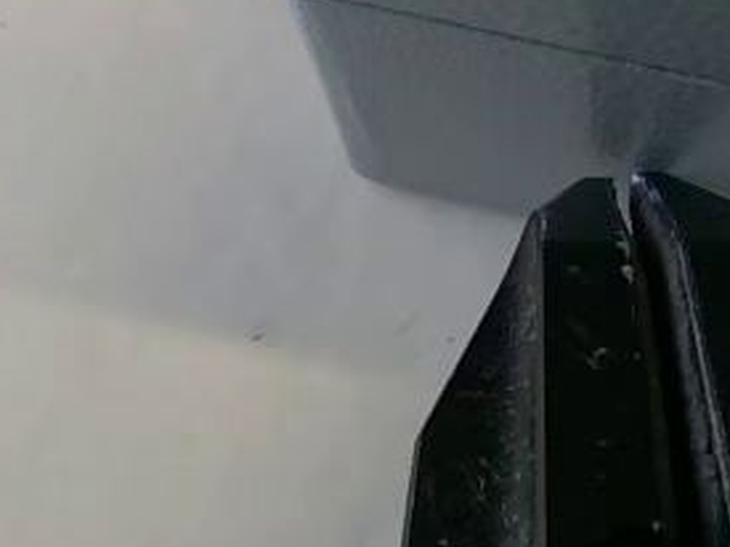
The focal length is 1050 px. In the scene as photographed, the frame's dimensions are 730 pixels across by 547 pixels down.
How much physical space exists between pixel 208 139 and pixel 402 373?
36mm

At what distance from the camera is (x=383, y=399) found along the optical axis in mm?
116

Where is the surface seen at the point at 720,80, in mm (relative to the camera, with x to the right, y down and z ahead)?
(27, -15, 76)

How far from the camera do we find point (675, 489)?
0.07m

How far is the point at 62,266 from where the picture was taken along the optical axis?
0.409ft

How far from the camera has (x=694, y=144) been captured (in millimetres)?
85

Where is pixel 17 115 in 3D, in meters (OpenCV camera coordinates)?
(-0.041, -0.019, 0.131)

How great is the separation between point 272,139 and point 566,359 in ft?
0.21

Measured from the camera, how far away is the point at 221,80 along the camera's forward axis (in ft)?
0.42

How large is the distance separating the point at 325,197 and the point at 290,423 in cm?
2.6

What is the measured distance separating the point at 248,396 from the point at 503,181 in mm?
37

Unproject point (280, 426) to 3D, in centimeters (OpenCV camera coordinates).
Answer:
(-0.9, 1.6, 11.6)

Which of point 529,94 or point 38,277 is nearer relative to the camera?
point 529,94

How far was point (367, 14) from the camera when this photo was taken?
81 millimetres

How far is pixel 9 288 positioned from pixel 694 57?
0.08m

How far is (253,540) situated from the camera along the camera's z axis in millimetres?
114

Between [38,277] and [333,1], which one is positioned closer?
[333,1]

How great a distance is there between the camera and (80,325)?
122mm

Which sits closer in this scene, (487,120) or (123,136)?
(487,120)

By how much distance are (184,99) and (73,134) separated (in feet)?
0.04

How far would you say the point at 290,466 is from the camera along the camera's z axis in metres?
0.12
